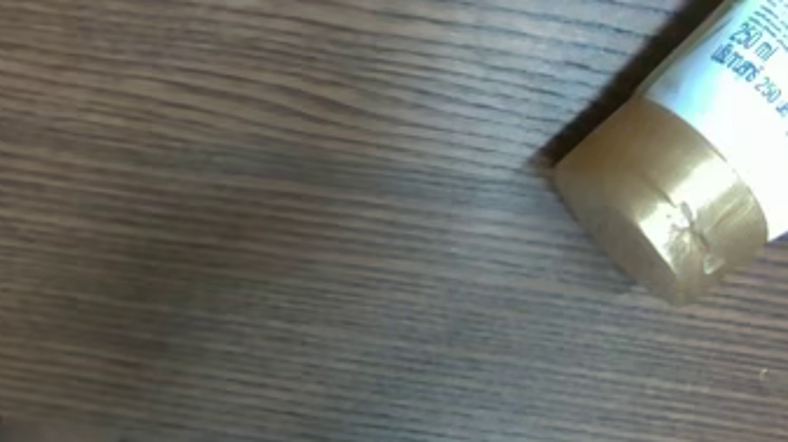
The cap located at (660,197) is approximately 0.045 m in width.
From the lens, the cap located at (660,197) is about 0.168 m away.
